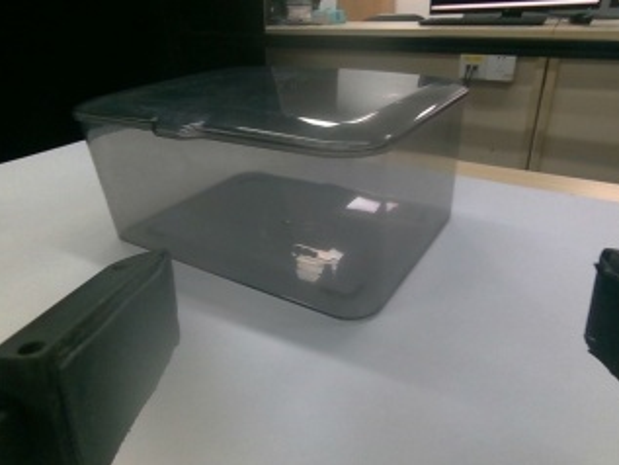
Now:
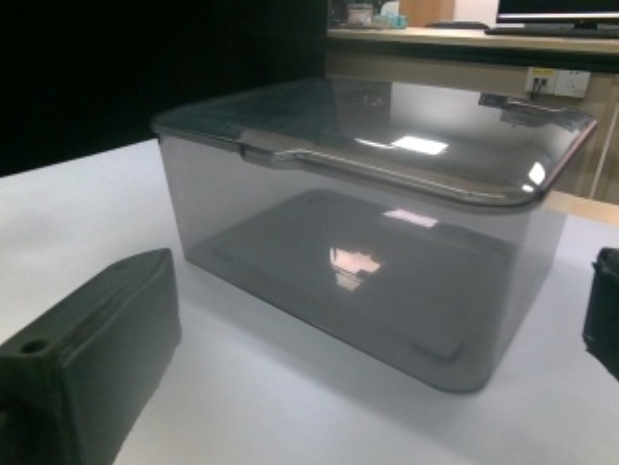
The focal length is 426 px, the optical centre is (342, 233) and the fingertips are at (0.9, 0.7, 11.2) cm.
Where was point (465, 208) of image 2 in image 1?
[336, 155]
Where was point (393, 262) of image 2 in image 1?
[309, 225]
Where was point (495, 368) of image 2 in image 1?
[389, 298]
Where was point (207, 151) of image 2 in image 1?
[126, 133]
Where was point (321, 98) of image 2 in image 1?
[234, 82]
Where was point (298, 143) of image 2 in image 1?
[202, 117]
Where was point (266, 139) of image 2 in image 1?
[174, 116]
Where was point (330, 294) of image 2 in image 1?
[256, 256]
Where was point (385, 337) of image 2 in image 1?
[299, 284]
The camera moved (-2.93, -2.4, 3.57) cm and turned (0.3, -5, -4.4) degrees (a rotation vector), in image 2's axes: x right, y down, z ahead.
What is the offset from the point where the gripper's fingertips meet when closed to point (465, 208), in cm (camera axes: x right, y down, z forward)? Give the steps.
In image 1: (336, 155)
Lens distortion: small
Corrected for the turn = (336, 155) rotated by (-0.3, 5, 4.4) degrees = (379, 158)
Disparity in x = 379 - 465 = -86 px
Pixels from centre = 379 - 342 = 37 px
Depth = (focal length × move right - pixels from centre × move ahead) / disparity = (426 × (-2.93) - 37 × 3.57) / (-86) = (-1248.18 - 132.09) / (-86) = -1380.27 / (-86) = 16.0 cm
Right of the camera = (x - centre x) × depth / focal length = (465 - 342) × 16.0 / 426 = 4.6 cm
Down from the camera = (y - centre y) × depth / focal length = (208 - 233) × 16.0 / 426 = -0.9 cm
From the fingertips = (right, down, depth) - fingertips = (4.6, -0.9, 16.0) - (0.9, 0.7, 11.2) = (3.7, -1.6, 4.8) cm
Would the fingertips close on that exact spot? no
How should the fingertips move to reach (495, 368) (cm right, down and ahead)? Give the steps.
In image 1: (389, 298)
Lens distortion: small
Corrected for the turn = (389, 298) rotated by (-0.3, 5, 4.4) degrees = (422, 306)
Disparity in x = 422 - 495 = -73 px
Pixels from centre = 422 - 342 = 80 px
Depth = (focal length × move right - pixels from centre × move ahead) / disparity = (426 × (-2.93) - 80 × 3.57) / (-73) = (-1248.18 - 285.6) / (-73) = -1533.78 / (-73) = 21.0 cm
Right of the camera = (x - centre x) × depth / focal length = (495 - 342) × 21.0 / 426 = 7.5 cm
Down from the camera = (y - centre y) × depth / focal length = (368 - 233) × 21.0 / 426 = 6.7 cm
From the fingertips = (right, down, depth) - fingertips = (7.5, 6.7, 21.0) - (0.9, 0.7, 11.2) = (6.6, 6.0, 9.8) cm
Would the fingertips close on that exact spot? no
